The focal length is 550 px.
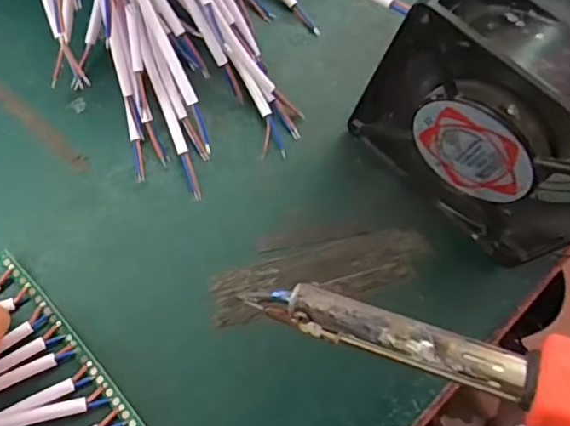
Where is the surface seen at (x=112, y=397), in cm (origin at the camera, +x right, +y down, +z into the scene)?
(-8.5, 8.9, 26.9)

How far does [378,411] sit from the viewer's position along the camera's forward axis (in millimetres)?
293

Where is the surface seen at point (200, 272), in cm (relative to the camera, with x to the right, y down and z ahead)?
(-4.7, 3.1, 29.9)

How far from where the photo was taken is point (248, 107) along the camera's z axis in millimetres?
332

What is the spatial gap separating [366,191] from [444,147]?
59 mm

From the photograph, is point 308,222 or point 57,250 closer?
point 57,250

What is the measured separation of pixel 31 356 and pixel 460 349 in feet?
0.646

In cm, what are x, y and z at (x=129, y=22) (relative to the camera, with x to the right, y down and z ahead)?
(-8.7, -10.7, 28.8)

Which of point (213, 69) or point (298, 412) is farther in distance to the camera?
point (213, 69)

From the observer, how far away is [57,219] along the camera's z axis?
293mm

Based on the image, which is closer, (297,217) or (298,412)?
(298,412)

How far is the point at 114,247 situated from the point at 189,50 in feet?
0.396

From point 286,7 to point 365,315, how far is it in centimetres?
23.6

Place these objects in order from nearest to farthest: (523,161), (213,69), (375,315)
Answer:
(375,315), (523,161), (213,69)

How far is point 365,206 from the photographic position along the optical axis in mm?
331

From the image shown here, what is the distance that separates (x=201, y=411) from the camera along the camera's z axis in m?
0.274

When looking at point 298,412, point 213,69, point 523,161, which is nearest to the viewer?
point 523,161

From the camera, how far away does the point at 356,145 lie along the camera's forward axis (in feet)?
1.110

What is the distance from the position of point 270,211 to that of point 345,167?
0.179 ft

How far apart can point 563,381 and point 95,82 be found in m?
0.277

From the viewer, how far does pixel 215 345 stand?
0.287 meters

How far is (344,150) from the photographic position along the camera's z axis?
337mm

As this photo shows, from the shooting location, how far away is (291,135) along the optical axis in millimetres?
334
